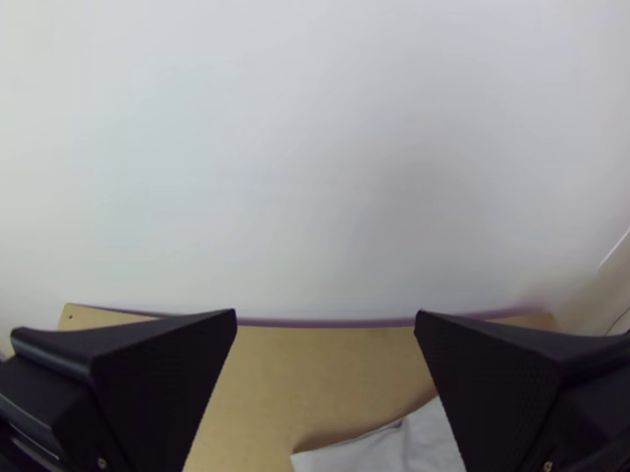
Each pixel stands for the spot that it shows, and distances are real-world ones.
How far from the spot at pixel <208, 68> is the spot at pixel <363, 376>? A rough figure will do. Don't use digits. nineteen inches
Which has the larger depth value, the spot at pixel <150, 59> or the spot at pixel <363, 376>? the spot at pixel <363, 376>
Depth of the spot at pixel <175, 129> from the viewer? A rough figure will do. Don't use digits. eleven inches
